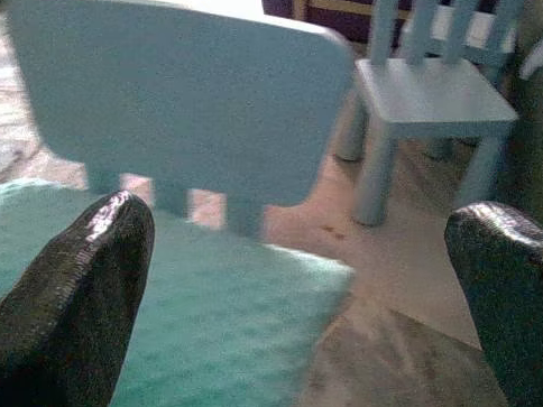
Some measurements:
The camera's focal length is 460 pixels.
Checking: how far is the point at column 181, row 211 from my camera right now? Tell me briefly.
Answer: Estimated at 22.0 in.
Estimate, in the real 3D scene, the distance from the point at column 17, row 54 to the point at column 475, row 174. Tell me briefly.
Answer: I get 38.3 in.
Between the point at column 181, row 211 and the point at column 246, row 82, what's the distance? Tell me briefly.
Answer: approx 7.4 in
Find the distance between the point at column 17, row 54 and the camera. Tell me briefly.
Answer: That's 19.8 in.
